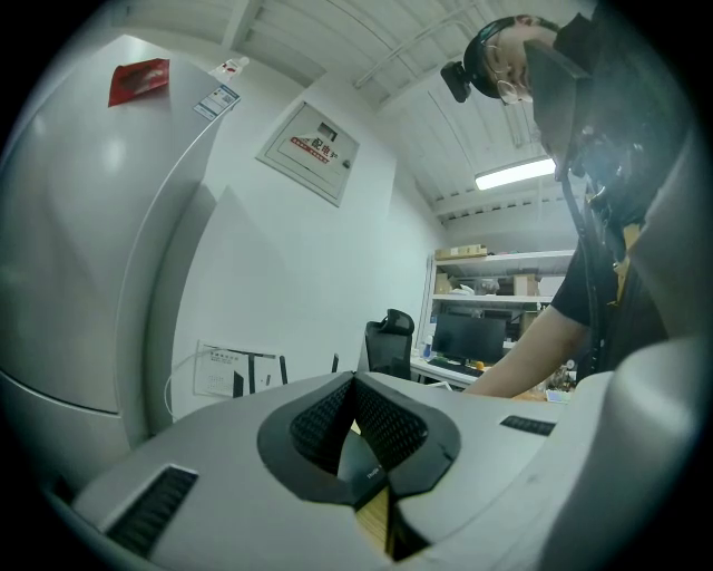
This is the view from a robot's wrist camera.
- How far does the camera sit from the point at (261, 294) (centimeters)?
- 60.4 cm
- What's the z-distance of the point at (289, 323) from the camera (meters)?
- 0.678 m
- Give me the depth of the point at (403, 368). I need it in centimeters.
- 111.9 cm
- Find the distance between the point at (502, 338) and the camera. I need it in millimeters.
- 1049 mm
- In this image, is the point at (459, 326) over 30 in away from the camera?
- Yes
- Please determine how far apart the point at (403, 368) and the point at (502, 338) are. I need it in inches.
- 32.8 in
